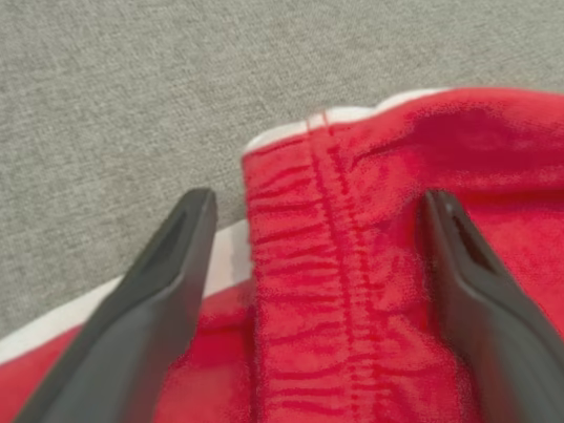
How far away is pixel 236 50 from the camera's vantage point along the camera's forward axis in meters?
0.153

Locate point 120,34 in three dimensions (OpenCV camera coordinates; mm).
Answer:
(-47, -51, 147)

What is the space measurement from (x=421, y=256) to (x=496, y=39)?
0.130m

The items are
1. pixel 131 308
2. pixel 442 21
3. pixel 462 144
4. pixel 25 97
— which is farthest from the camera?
pixel 442 21

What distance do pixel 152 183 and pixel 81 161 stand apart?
0.057 feet

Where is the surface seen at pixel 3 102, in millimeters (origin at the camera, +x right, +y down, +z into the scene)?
(-68, -27, 127)

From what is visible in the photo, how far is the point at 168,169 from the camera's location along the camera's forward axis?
12.7 cm

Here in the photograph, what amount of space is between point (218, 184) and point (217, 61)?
0.140 feet

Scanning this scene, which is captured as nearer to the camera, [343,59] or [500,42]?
[343,59]

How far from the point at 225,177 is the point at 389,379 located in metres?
0.065

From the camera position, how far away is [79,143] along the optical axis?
0.412ft

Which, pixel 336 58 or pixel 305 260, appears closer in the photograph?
pixel 305 260

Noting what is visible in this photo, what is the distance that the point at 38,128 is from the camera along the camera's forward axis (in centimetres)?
12.5

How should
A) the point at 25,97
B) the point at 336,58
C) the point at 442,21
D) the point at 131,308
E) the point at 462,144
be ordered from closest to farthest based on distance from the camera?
1. the point at 131,308
2. the point at 462,144
3. the point at 25,97
4. the point at 336,58
5. the point at 442,21

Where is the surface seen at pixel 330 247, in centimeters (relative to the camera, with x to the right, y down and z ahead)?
(0.9, 0.6, 9.5)

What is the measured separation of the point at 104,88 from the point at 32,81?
18 mm

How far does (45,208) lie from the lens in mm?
115

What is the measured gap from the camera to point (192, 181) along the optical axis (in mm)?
127

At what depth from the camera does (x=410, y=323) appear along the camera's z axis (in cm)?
9.0

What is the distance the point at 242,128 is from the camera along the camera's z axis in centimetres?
13.9

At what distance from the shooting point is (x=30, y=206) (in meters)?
0.115

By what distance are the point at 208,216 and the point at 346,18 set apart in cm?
10.9

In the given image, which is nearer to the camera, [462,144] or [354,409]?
[354,409]
